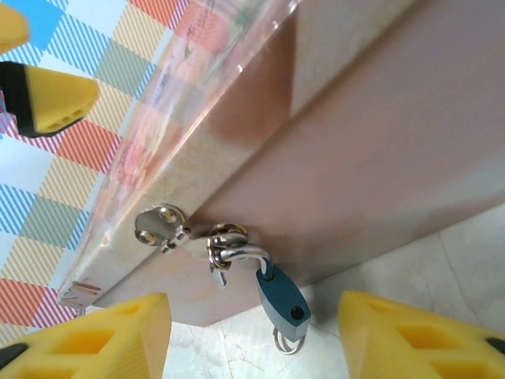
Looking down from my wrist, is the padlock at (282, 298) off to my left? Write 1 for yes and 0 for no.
0
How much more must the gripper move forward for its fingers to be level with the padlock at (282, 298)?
1.6 centimeters
